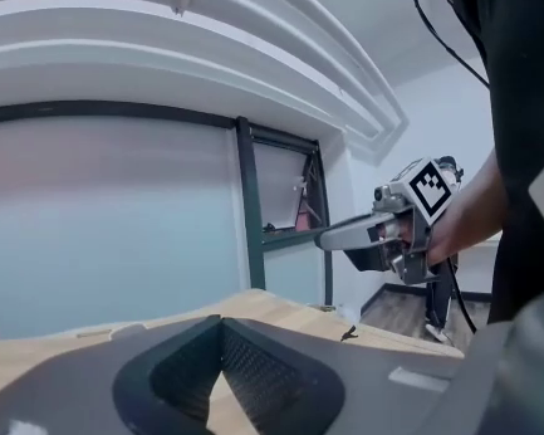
Relative to the camera, the spot at pixel (264, 67) sits at a depth of 107.3 cm.
Relative to the camera, the spot at pixel (302, 185) sits at a depth of 201.6 cm.
Relative to the camera, the spot at pixel (343, 327) sits at a depth of 51.9 cm.
Relative to the camera, the spot at pixel (167, 146) sits at a depth of 98.1 cm.
